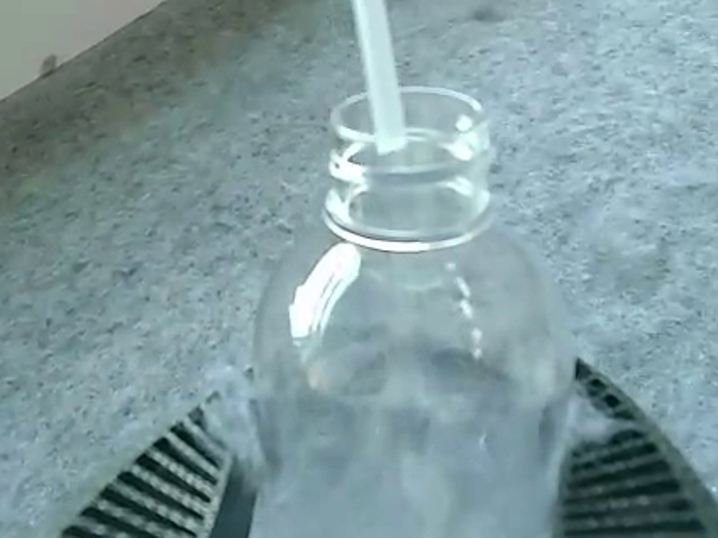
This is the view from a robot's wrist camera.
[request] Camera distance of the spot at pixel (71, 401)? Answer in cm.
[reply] Approx. 27 centimetres.
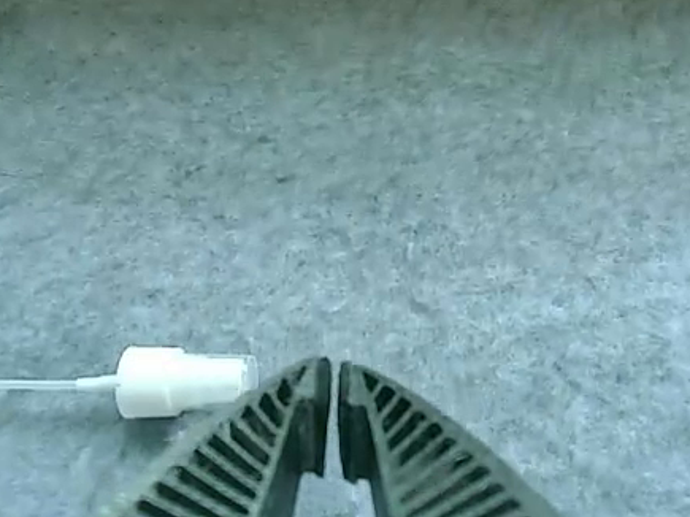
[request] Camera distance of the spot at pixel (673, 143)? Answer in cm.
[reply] Approx. 29 centimetres.
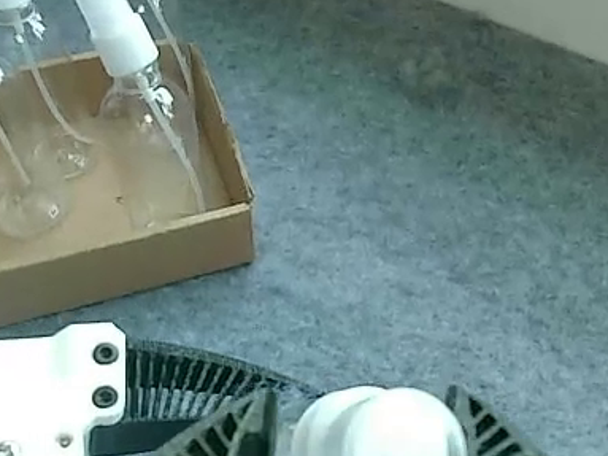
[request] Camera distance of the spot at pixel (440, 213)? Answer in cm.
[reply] Approx. 39 centimetres.
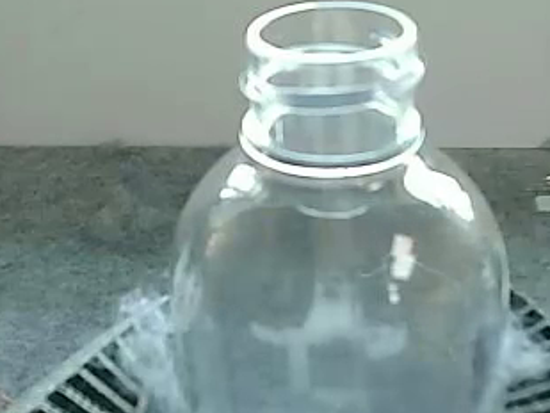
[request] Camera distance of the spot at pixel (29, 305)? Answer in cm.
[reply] Approx. 34 centimetres.
